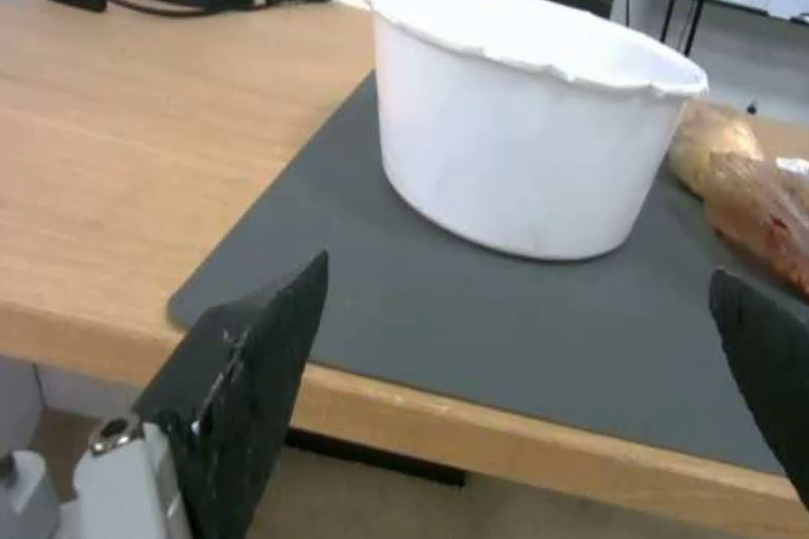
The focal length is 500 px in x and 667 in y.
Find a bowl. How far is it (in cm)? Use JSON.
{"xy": [530, 139], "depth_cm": 27.0}
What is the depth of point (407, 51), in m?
0.276
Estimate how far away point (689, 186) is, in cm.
44.7
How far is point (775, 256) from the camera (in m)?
0.354
